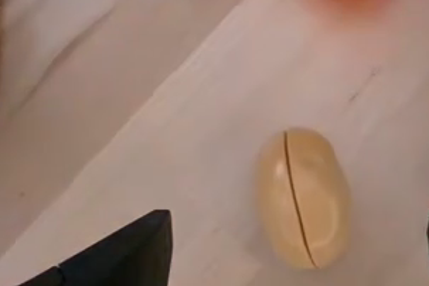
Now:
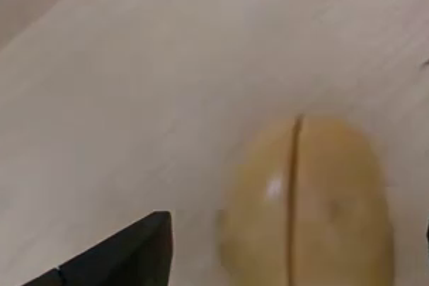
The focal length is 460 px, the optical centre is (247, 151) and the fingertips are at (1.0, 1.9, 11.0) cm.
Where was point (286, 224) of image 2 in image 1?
[288, 182]
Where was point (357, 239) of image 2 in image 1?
[325, 176]
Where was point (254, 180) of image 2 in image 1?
[268, 167]
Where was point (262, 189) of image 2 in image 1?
[273, 171]
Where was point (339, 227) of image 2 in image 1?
[312, 171]
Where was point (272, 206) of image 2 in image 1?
[281, 177]
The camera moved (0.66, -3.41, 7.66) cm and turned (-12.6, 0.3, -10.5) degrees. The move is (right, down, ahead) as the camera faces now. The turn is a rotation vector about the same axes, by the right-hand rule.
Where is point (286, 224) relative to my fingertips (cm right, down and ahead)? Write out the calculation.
Match in image 1: (288, 182)
Lens distortion: small
Corrected for the turn = (288, 182) rotated by (12.6, -0.3, 10.5) degrees = (289, 88)
Disparity in y = 88 - 224 = -136 px
Pixels from centre = 88 - 151 = -63 px
Depth = (focal length × move down - pixels from centre × move ahead) / disparity = (460 × (-3.41) - (-63) × 7.66) / (-136) = (-1568.6 - (-482.58)) / (-136) = -1086.02 / (-136) = 8.0 cm
Right of the camera = (x - centre x) × depth / focal length = (286 - 247) × 8.0 / 460 = 0.7 cm
Down from the camera = (y - centre y) × depth / focal length = (224 - 151) × 8.0 / 460 = 1.3 cm
From the fingertips = (right, down, depth) - fingertips = (0.7, 1.3, 8.0) - (1.0, 1.9, 11.0) = (-0.3, -0.6, -3.0) cm
Between the fingers? maybe
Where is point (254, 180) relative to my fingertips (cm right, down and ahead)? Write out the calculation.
Match in image 1: (268, 167)
Lens distortion: small
Corrected for the turn = (268, 167) rotated by (12.6, -0.3, 10.5) degrees = (272, 69)
Disparity in y = 69 - 180 = -111 px
Pixels from centre = 69 - 151 = -82 px
Depth = (focal length × move down - pixels from centre × move ahead) / disparity = (460 × (-3.41) - (-82) × 7.66) / (-111) = (-1568.6 - (-628.12)) / (-111) = -940.48 / (-111) = 8.5 cm
Right of the camera = (x - centre x) × depth / focal length = (254 - 247) × 8.5 / 460 = 0.1 cm
Down from the camera = (y - centre y) × depth / focal length = (180 - 151) × 8.5 / 460 = 0.5 cm
From the fingertips = (right, down, depth) - fingertips = (0.1, 0.5, 8.5) - (1.0, 1.9, 11.0) = (-0.9, -1.4, -2.5) cm
Between the fingers? no
